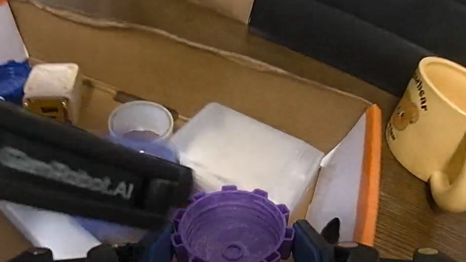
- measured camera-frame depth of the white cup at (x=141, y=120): 9.6 in
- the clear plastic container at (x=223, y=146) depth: 8.6 in
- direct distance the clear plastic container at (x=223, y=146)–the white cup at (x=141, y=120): 2.5 in
